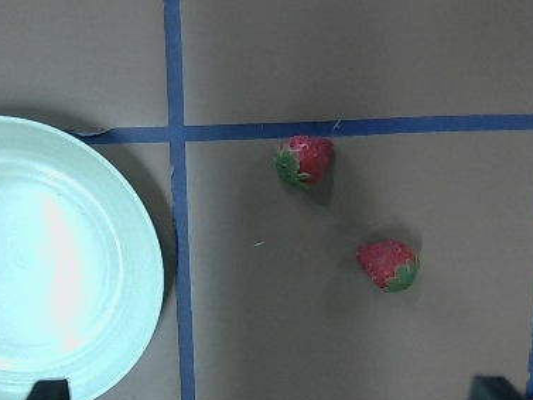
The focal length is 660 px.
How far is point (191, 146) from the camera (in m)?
0.41
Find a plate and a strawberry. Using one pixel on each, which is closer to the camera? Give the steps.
Plate: at (6, 257), depth ≈ 42.8 cm
Strawberry: at (304, 159), depth ≈ 38.3 cm
Depths: 38.3 < 42.8
Answer: strawberry
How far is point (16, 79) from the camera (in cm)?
40.4
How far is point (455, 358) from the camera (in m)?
0.45
